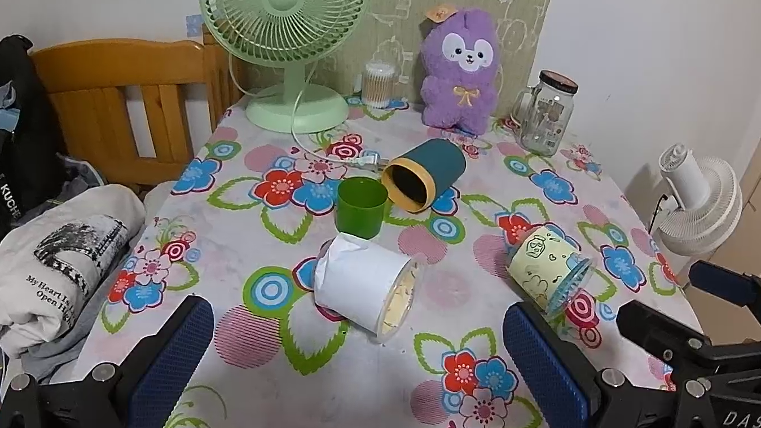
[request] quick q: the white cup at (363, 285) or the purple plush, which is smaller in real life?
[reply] The white cup
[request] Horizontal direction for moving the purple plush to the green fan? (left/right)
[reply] Left
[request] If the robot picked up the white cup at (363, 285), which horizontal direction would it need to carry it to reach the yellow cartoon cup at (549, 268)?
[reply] Right
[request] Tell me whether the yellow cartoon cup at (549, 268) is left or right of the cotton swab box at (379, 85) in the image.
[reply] Right
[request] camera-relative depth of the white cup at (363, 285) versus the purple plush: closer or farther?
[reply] Closer
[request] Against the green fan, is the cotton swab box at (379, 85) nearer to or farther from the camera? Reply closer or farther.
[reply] Farther
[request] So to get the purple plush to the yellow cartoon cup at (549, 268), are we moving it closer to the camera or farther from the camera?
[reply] Closer
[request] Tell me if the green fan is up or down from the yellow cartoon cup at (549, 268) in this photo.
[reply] Up
